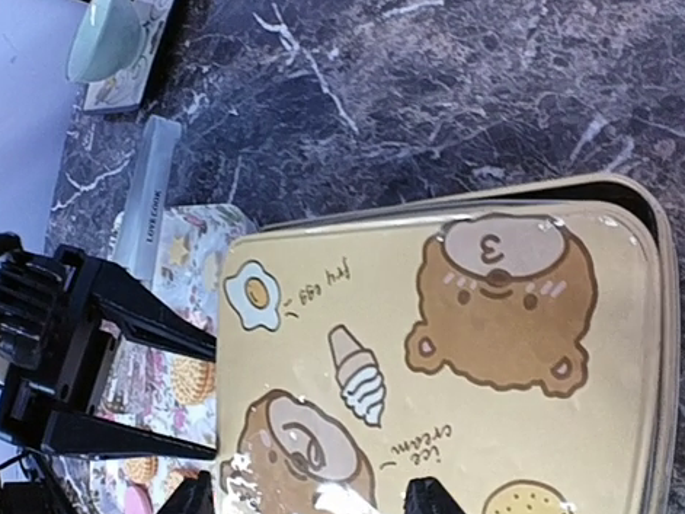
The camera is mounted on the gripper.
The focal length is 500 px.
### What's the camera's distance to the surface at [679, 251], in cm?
Roughly 15.9cm

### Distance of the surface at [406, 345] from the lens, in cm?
Roughly 16.1cm

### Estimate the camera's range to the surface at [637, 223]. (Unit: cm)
Roughly 11.4cm

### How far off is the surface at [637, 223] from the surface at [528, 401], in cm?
Roughly 5.7cm

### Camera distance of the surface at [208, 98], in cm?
Roughly 38.4cm

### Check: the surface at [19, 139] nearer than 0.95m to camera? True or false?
True

